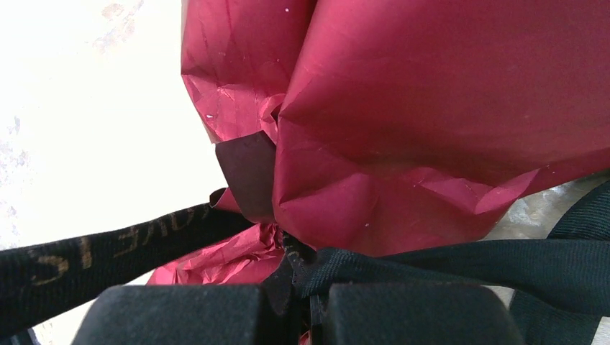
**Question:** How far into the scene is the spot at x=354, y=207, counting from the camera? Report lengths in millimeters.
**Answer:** The spot at x=354, y=207 sits about 104 mm away.

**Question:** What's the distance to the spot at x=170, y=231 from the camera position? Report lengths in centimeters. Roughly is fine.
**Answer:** Approximately 10 cm.

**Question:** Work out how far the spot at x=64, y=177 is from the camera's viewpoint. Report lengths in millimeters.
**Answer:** 279 mm or so.

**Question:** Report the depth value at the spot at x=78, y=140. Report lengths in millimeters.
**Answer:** Roughly 264 mm.

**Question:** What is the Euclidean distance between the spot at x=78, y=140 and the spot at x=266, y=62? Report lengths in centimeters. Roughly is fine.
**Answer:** It comes to 25 cm.

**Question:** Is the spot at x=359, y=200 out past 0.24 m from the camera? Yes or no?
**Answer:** No

